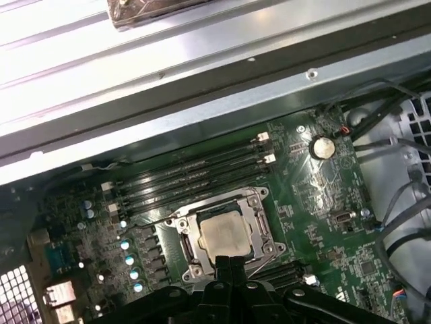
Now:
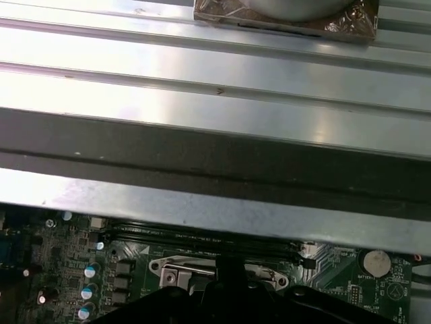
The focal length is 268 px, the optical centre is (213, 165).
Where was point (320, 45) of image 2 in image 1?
[221, 4]
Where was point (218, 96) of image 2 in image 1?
[161, 79]
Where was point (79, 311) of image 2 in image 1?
[131, 275]
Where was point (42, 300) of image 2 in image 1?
[101, 278]
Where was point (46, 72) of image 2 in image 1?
[23, 120]
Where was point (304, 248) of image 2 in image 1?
[266, 160]
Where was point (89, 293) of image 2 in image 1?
[132, 259]
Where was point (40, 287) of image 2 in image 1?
[95, 272]
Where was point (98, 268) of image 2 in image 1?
[130, 241]
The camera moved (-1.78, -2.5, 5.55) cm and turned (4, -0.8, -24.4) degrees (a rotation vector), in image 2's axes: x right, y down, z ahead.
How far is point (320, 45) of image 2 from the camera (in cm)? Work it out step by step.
Match in image 1: (221, 4)
Lens distortion: small
Corrected for the turn = (221, 4) rotated by (-4, 0.8, 24.4) degrees = (284, 45)
Disparity in x = 284 − 320 = -36 px
Pixels from centre = 284 − 213 = 71 px
Depth = (focal length × move right − pixels from centre × move ahead) ÷ disparity = (268 × (-1.78) − 71 × 5.55) ÷ (-36) = (-477.04 − 394.05) ÷ (-36) = -871.09 ÷ (-36) = 24.2 cm
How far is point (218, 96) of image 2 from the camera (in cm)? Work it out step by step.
Match in image 1: (161, 79)
Lens distortion: small
Corrected for the turn = (161, 79) rotated by (-4, 0.8, 24.4) degrees = (201, 86)
Disparity in x = 201 − 218 = -17 px
Pixels from centre = 201 − 213 = -12 px
Depth = (focal length × move right − pixels from centre × move ahead) ÷ disparity = (268 × (-1.78) − (-12) × 5.55) ÷ (-17) = (-477.04 − (-66.6)) ÷ (-17) = -410.44 ÷ (-17) = 24.1 cm
